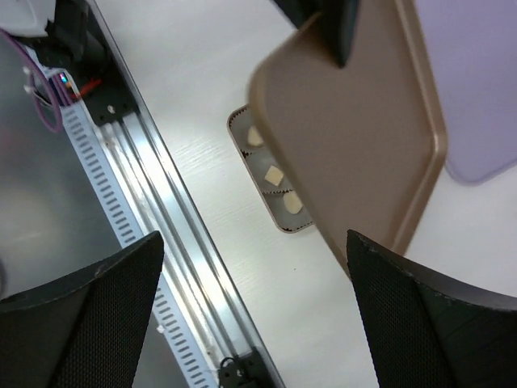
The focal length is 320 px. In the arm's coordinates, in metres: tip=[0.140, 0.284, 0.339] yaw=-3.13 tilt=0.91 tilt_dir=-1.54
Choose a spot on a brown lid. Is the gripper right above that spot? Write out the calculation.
Brown lid: pixel (354, 133)
Where the gripper would land: (261, 218)
Offset right in the image ≈ 0.068 m
Offset up in the image ≈ 0.065 m
Image right, in the arm's axes = (cos(yaw), sin(yaw)) = (cos(-3.13), sin(-3.13)) = (-1.000, -0.012)
Image up, in the arm's axes = (-sin(yaw), cos(yaw)) = (0.012, -1.000)
Move = offset right × image right + offset up × image up = 0.068 × (-1.000, -0.012) + 0.065 × (0.012, -1.000) = (-0.067, -0.066) m
Target = tip + move = (0.140, 0.284) + (-0.067, -0.066) = (0.073, 0.218) m
Distance to move = √((-0.067)² + (-0.066)²) = 0.094 m
Lined up (within 0.02 m)? 0.094 ≥ 0.02, so no
